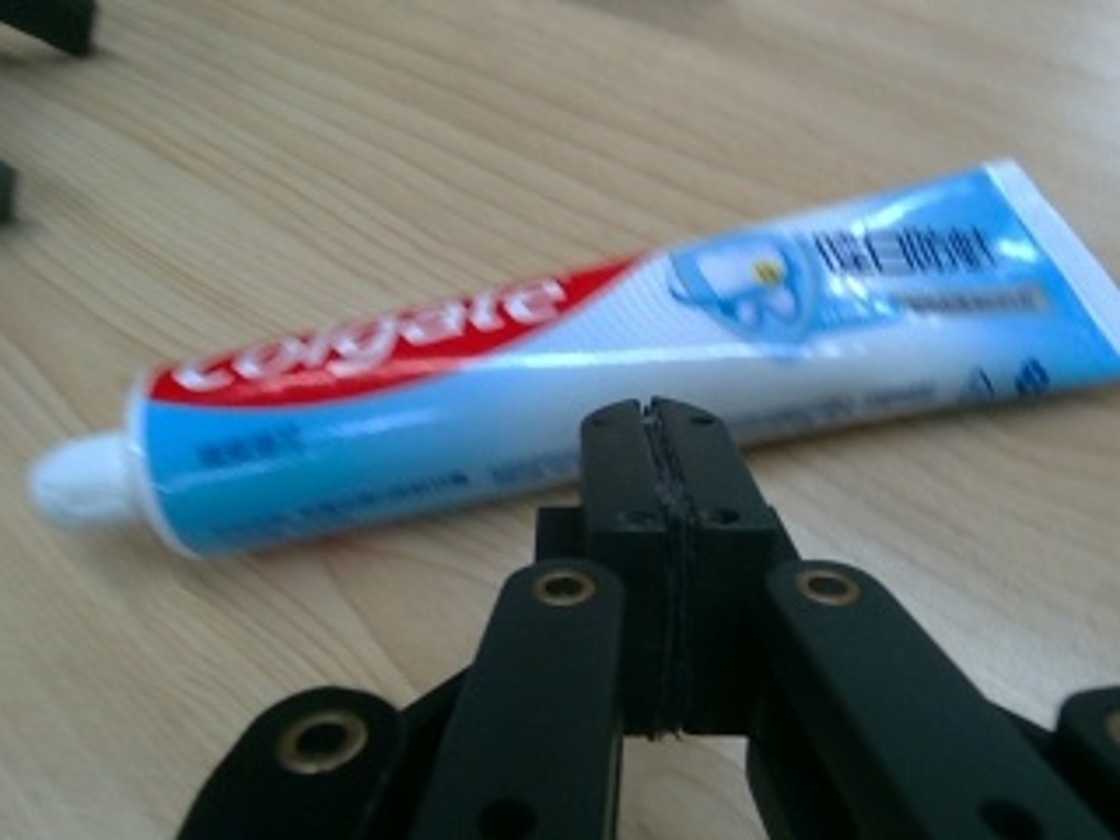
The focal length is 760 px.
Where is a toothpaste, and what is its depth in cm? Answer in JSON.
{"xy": [918, 299], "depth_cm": 14.5}
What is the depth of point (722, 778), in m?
0.128
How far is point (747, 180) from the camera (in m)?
0.194
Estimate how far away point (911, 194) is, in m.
0.163
